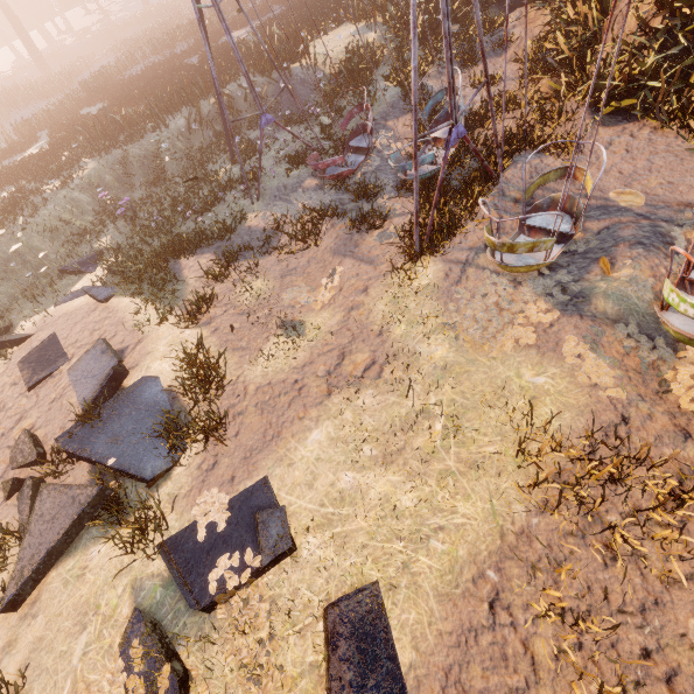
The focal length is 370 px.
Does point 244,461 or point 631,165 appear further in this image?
point 631,165

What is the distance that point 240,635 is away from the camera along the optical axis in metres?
4.27

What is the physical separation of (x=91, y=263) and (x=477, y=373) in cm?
1189

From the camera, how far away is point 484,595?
383 centimetres

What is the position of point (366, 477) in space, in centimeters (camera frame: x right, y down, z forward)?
(26, 170, 492)

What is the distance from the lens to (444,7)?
5096 mm

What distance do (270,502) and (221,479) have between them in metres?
0.96

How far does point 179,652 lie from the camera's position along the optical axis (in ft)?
14.3

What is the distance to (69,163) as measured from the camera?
15.7 metres

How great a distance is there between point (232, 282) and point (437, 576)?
7.06m

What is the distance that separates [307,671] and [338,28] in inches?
893

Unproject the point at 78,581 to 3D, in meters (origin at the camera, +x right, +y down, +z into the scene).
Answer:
(-3.71, 3.23, 5.26)

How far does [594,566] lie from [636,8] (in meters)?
10.2

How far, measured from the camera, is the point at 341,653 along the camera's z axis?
3792mm

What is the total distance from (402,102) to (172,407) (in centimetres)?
1114

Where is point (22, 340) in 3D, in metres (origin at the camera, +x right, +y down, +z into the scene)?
(-8.44, -0.20, 9.76)

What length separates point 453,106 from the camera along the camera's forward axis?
6.05m

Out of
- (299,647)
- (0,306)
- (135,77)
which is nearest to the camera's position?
(299,647)

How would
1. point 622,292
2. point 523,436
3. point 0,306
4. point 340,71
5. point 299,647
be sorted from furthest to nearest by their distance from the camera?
point 340,71
point 0,306
point 622,292
point 523,436
point 299,647

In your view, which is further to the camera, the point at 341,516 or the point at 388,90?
the point at 388,90

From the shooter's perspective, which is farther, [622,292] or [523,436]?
[622,292]

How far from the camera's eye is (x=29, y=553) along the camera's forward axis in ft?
17.8

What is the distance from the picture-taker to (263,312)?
7.87 metres
